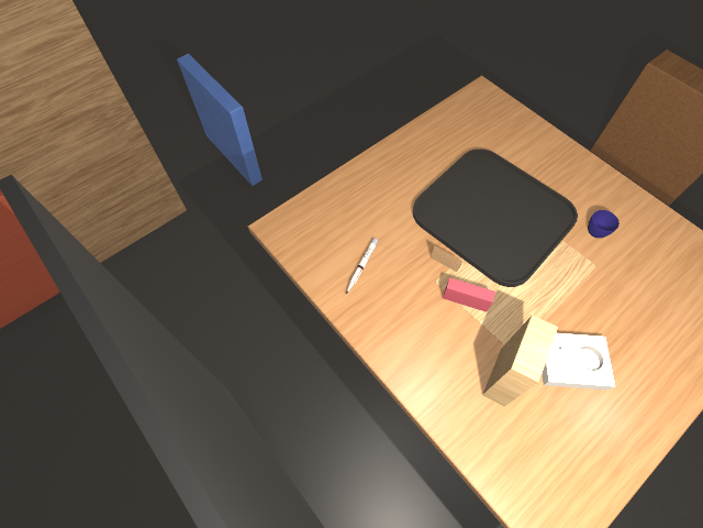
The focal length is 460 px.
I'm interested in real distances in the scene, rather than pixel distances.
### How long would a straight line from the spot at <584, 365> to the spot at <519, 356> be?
About 244 millimetres.

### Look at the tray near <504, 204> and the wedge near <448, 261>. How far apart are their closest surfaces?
About 16 millimetres.

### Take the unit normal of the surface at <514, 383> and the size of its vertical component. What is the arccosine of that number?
About 90 deg.

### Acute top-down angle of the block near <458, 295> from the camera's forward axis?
About 70 deg.

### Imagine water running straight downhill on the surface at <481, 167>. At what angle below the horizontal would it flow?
About 0 deg.

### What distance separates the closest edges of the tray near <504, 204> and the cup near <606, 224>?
About 23 millimetres.

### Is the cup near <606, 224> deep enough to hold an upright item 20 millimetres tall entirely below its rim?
Yes.

